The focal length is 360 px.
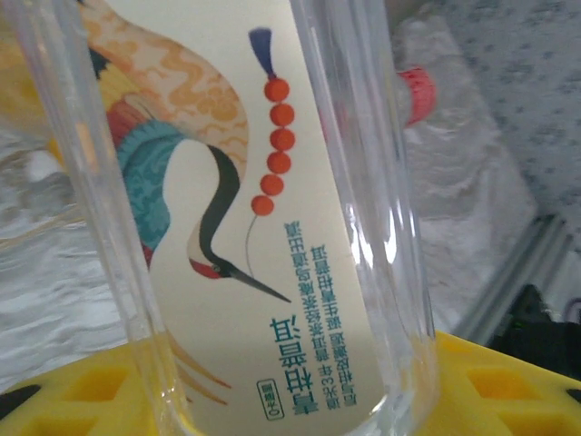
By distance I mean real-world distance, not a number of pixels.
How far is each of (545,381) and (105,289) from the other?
8.38 inches

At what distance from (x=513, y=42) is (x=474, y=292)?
1.393 ft

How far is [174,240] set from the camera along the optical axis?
0.188ft

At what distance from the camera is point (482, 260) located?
0.442 metres

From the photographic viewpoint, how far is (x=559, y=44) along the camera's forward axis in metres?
0.529

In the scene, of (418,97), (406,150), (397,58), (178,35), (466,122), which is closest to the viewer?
(178,35)

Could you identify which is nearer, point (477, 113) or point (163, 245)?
point (163, 245)

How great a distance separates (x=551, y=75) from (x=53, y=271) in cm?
69.1

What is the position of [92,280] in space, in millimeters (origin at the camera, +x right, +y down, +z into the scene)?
(-118, 36, 205)

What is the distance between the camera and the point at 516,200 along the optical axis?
0.536 meters

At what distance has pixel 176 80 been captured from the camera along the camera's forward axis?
0.053 meters

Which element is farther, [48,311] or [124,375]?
[48,311]

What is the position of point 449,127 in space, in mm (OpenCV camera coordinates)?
(209, -123, 478)

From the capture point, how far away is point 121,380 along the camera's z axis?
67 mm

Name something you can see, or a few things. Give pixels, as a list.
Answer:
- clear bottle [227,209]

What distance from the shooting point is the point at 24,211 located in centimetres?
19.5

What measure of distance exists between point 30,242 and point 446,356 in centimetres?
21.4

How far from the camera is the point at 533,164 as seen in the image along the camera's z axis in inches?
24.34
